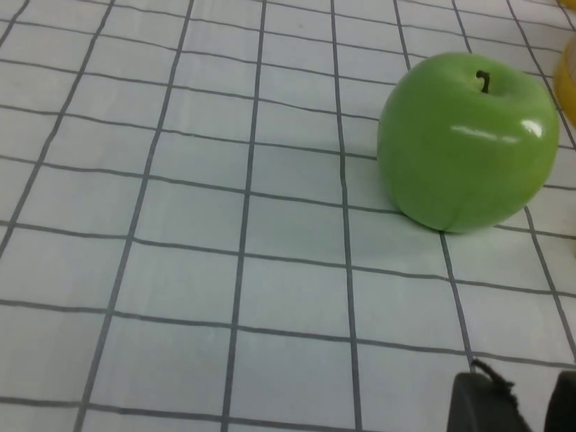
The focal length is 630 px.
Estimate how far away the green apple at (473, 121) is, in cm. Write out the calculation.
Actual size ≈ 7.8 cm
Edge pixels: (433, 228), (496, 61)
Size in pixels = √((496 - 433)² + (228 - 61)²) = 178 px
Depth = focal length × actual size / size in pixels = 630 × 7.8 / 178 = 27.6 cm
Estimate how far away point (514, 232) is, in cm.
32.0
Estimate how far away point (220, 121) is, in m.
0.340
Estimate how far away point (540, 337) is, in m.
0.276
